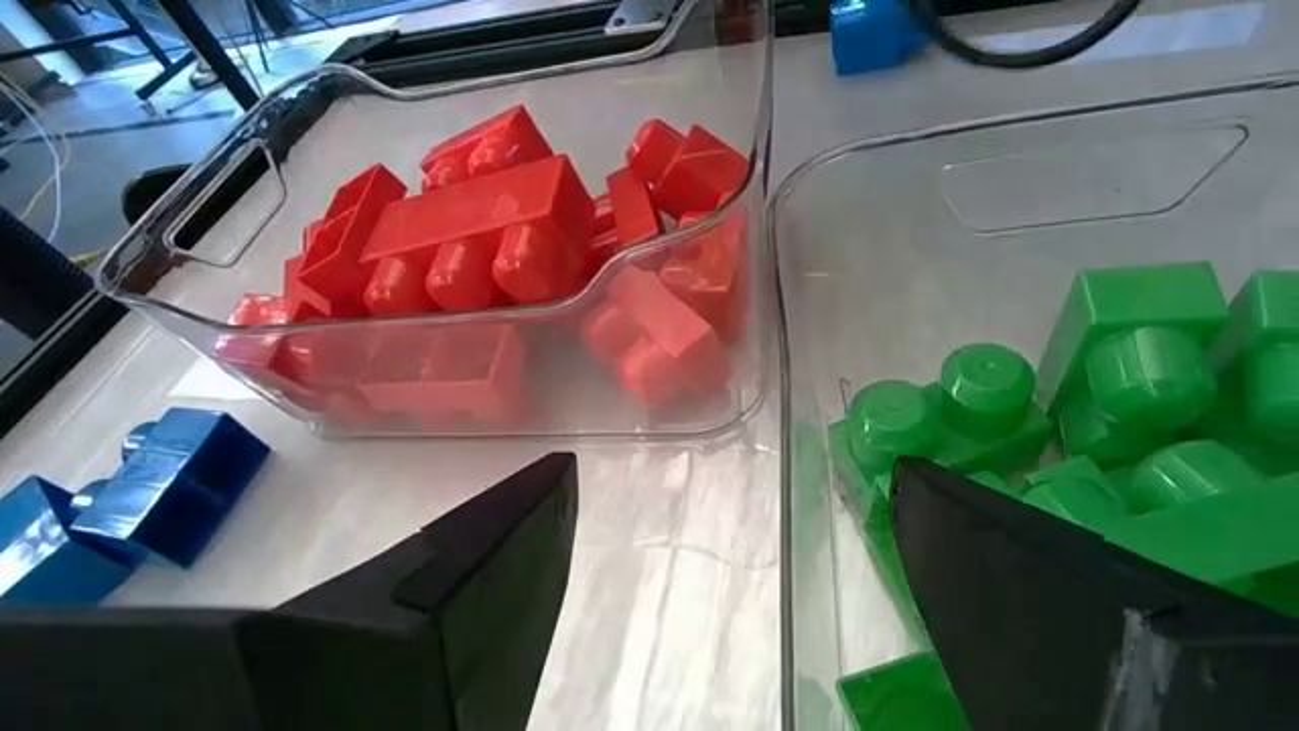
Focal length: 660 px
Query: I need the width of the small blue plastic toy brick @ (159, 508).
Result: 0.049 metres.
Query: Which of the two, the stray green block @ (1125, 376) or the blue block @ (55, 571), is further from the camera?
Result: The blue block.
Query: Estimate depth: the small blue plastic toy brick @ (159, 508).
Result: 0.270 metres.
